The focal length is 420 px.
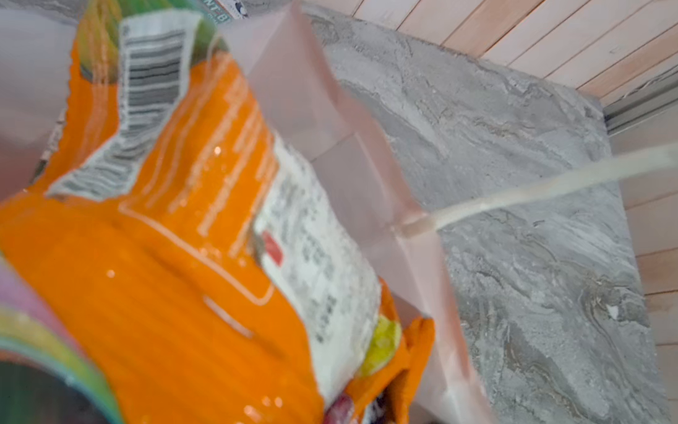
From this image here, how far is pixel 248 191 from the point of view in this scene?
0.198 ft

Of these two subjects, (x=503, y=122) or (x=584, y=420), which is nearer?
(x=584, y=420)

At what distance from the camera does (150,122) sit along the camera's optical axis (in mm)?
60

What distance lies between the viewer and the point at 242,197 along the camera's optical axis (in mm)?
59

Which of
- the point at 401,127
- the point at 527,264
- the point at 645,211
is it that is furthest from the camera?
the point at 645,211

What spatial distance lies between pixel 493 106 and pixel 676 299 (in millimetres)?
370

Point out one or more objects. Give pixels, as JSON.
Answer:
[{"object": "orange snack pouch", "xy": [173, 311]}]

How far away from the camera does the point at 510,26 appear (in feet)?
2.004

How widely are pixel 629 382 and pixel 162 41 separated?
0.693m

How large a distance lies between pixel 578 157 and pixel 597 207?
0.071 metres

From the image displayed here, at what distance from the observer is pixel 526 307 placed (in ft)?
1.797

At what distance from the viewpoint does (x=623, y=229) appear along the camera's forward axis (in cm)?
69.6

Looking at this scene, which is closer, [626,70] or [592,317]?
[592,317]

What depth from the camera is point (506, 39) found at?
0.627 metres

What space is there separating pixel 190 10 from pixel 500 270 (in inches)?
20.87

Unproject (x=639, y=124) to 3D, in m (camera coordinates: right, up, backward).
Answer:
(0.442, 0.121, -0.777)

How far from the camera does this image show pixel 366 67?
0.534 metres

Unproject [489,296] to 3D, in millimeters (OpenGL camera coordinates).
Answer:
(163, -93, -523)
